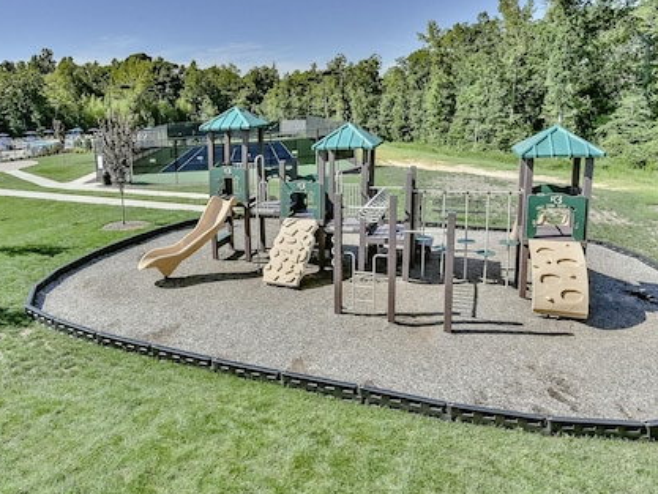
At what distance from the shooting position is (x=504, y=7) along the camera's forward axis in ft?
154

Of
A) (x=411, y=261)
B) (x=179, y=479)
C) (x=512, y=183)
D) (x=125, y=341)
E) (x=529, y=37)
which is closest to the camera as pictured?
(x=179, y=479)

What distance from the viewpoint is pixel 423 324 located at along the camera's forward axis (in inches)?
345

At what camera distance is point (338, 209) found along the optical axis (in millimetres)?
9071

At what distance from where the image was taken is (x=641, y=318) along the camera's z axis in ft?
30.2

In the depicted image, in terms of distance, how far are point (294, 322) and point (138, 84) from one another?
63.6 metres

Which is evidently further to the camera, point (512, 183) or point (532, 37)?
point (532, 37)

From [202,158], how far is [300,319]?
2873cm

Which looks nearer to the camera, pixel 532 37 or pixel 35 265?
pixel 35 265

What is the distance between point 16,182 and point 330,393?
953 inches

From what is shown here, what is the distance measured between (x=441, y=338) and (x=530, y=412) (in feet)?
7.11

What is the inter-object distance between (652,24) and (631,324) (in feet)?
88.2

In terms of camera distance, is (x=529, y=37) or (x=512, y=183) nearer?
(x=512, y=183)

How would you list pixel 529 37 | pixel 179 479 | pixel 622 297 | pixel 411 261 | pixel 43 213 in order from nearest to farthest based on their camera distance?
1. pixel 179 479
2. pixel 622 297
3. pixel 411 261
4. pixel 43 213
5. pixel 529 37

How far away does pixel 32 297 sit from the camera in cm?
907

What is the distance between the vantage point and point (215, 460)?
5.02 meters

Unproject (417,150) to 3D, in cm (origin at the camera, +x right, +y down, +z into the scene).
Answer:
(604, -663, 3917)

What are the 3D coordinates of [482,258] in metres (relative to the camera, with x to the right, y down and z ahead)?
(3.44, 0.28, 12.76)

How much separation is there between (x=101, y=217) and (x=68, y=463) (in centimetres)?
1314

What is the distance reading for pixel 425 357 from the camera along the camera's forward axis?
7.53 m

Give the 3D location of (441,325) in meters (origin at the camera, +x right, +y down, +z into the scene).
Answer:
(1.74, 1.25, 8.68)

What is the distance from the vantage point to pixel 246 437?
5.43 metres

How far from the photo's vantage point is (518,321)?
8936 millimetres
